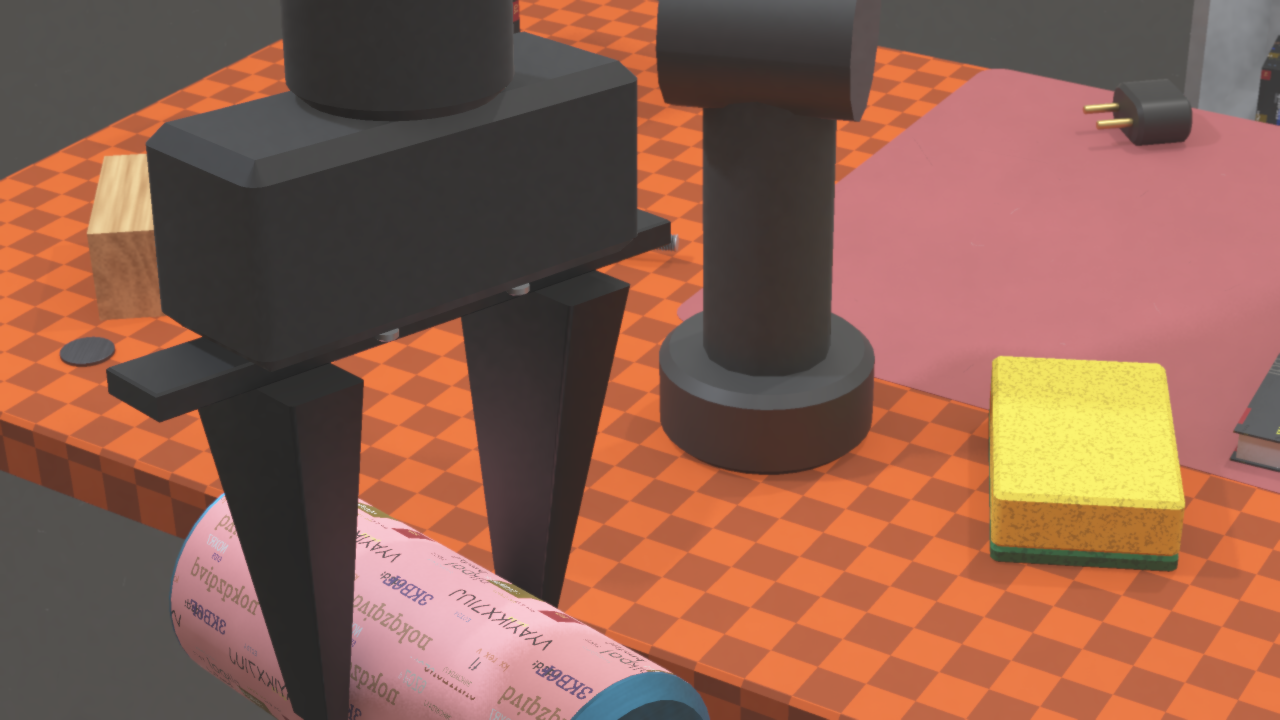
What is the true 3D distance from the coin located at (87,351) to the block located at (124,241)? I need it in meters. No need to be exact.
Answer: Straight line: 0.05m.
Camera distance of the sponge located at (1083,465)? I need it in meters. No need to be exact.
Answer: 0.81m, roughly.
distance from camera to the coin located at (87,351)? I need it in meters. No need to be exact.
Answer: I'd say 0.95m.
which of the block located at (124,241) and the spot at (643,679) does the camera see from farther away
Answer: The farther one is the block located at (124,241).
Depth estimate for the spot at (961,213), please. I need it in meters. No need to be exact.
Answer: 1.05m, roughly.
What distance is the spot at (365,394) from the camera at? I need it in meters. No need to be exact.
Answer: Depth: 0.92m.
